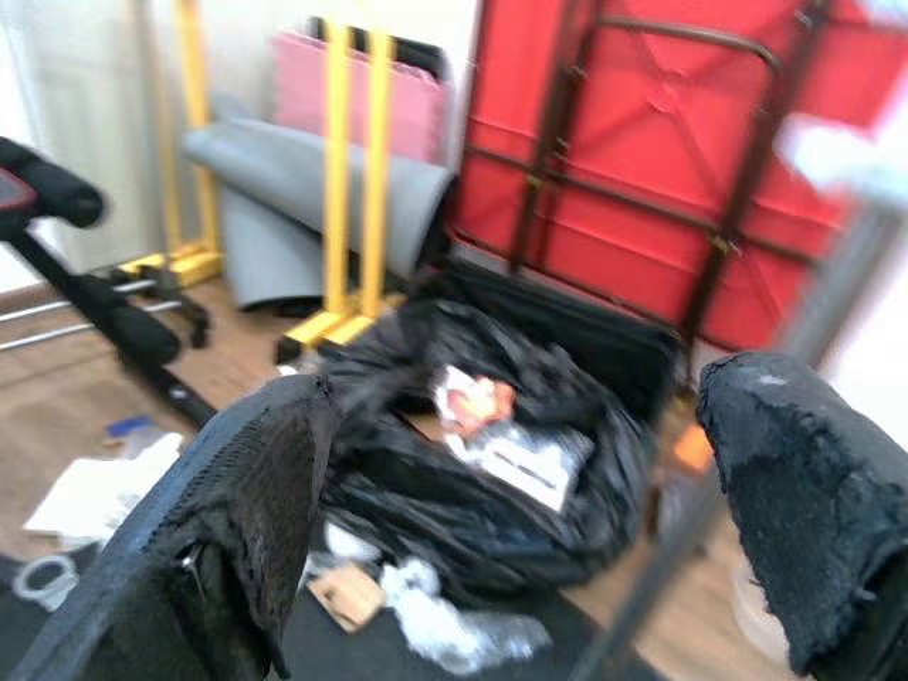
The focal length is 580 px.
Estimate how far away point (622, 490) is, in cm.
74.8
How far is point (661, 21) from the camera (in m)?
0.972
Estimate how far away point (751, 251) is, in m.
1.025
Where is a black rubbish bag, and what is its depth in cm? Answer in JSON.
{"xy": [399, 490], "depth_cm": 84.0}
